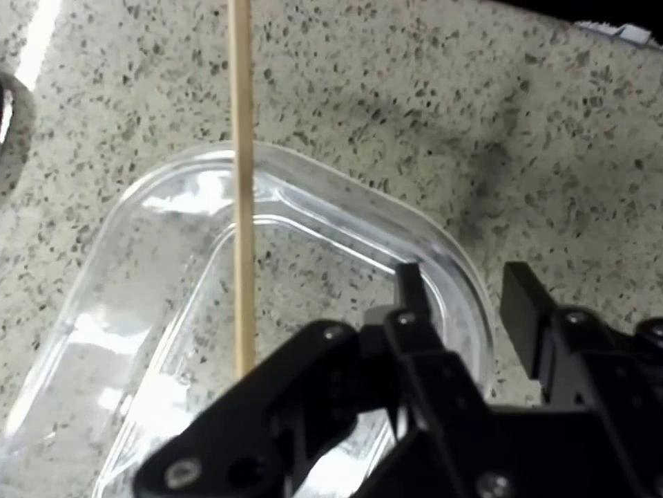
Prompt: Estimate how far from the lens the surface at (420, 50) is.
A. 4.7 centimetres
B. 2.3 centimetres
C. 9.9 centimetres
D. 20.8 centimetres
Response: D.

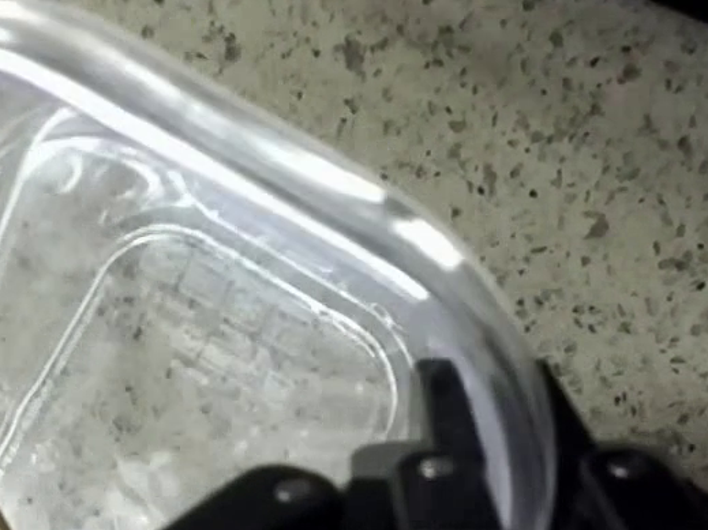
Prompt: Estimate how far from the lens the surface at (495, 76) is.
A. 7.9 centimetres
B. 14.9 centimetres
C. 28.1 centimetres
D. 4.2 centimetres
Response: C.

